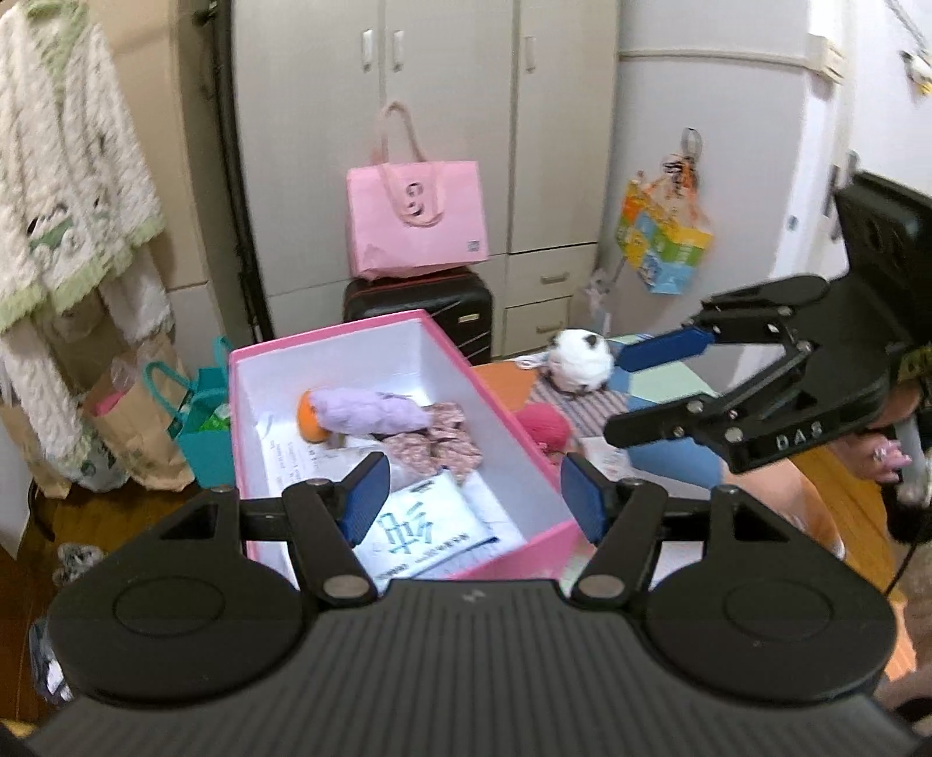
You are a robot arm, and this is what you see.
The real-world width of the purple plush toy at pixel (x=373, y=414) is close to 1.5 inches.
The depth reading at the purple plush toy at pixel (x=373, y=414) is 14.0 inches.
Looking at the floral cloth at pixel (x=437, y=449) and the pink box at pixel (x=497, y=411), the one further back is the floral cloth.
